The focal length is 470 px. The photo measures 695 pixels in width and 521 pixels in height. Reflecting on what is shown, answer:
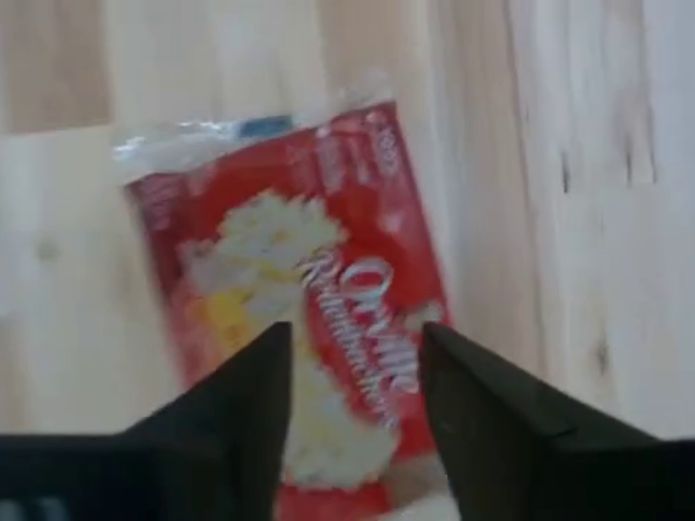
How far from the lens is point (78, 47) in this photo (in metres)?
0.186

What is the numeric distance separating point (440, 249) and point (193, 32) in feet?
0.448

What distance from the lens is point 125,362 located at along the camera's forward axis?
0.183m

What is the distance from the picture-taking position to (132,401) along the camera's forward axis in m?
0.183

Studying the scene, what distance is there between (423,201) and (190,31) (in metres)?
0.120

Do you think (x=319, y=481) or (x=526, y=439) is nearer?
(x=526, y=439)

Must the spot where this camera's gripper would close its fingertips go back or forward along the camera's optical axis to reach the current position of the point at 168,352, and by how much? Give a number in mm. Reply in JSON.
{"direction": "forward", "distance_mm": 75}

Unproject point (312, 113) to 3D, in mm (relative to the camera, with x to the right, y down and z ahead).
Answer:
(-15, -61, 193)

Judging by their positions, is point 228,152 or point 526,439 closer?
point 526,439

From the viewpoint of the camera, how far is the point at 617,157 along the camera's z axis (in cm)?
20.2

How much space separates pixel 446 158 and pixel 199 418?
162 millimetres

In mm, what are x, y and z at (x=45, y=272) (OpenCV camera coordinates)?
(-124, 5, 182)

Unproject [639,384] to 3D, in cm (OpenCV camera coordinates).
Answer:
(11.8, 5.0, 19.9)

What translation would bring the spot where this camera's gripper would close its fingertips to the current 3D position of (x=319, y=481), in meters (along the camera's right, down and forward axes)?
(-0.013, 0.069, 0.076)

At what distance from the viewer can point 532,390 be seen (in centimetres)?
7.4

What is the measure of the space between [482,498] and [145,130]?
178 mm

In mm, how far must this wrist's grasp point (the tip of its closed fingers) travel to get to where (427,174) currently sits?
107

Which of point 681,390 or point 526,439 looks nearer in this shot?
point 526,439

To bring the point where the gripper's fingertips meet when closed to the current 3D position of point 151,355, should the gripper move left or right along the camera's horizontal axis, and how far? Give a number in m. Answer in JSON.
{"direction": "left", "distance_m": 0.082}

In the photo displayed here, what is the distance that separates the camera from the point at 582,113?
7.92 inches

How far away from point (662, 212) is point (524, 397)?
0.560 feet

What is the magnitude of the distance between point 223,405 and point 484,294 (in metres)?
0.150

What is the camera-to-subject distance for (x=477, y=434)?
0.078m

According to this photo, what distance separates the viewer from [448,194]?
0.196 metres

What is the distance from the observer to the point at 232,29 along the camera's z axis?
19.2cm
